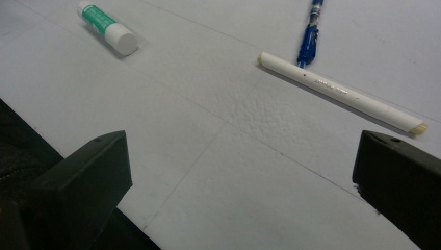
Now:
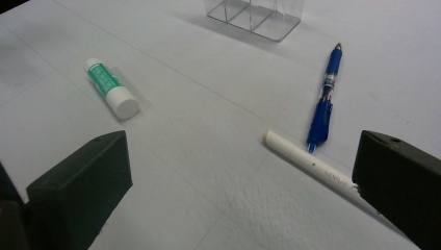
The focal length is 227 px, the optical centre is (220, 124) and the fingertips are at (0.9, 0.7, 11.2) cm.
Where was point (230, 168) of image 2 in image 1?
[229, 87]
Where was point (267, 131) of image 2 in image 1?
[261, 53]
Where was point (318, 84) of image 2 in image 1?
[305, 15]
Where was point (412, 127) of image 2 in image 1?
[387, 44]
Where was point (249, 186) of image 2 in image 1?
[248, 100]
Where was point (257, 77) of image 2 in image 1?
[248, 13]
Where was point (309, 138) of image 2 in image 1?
[299, 57]
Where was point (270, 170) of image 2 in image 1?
[266, 86]
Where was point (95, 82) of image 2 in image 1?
[90, 23]
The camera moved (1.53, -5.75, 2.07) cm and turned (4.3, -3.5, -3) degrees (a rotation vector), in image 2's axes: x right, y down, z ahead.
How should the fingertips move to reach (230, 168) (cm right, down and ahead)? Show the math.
Same point in image 1: (229, 87)
Lens distortion: small
Corrected for the turn = (229, 87) rotated by (-4.3, 3.5, 3) degrees = (244, 105)
Shift in y = 105 - 168 = -63 px
Pixels from centre = 105 - 124 = -19 px
Depth = (focal length × move down - pixels from centre × move ahead) / shift = (227 × (-5.75) - (-19) × 2.07) / (-63) = (-1305.25 - (-39.33)) / (-63) = -1265.92 / (-63) = 20.1 cm
Right of the camera = (x - centre x) × depth / focal length = (230 - 220) × 20.1 / 227 = 0.9 cm
Down from the camera = (y - centre y) × depth / focal length = (168 - 124) × 20.1 / 227 = 3.9 cm
Offset = (right, down, depth) - fingertips = (0.9, 3.9, 20.1) - (0.9, 0.7, 11.2) = (0.0, 3.2, 8.9) cm
Would closing now pinch that exact spot? no
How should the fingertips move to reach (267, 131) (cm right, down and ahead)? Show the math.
Same point in image 1: (261, 53)
Lens distortion: small
Corrected for the turn = (261, 53) rotated by (-4.3, 3.5, 3) degrees = (278, 73)
Shift in y = 73 - 131 = -58 px
Pixels from centre = 73 - 124 = -51 px
Depth = (focal length × move down - pixels from centre × move ahead) / shift = (227 × (-5.75) - (-51) × 2.07) / (-58) = (-1305.25 - (-105.57)) / (-58) = -1199.68 / (-58) = 20.7 cm
Right of the camera = (x - centre x) × depth / focal length = (267 - 220) × 20.7 / 227 = 4.3 cm
Down from the camera = (y - centre y) × depth / focal length = (131 - 124) × 20.7 / 227 = 0.6 cm
Offset = (right, down, depth) - fingertips = (4.3, 0.6, 20.7) - (0.9, 0.7, 11.2) = (3.4, -0.1, 9.5) cm
Would closing now pinch that exact spot? no
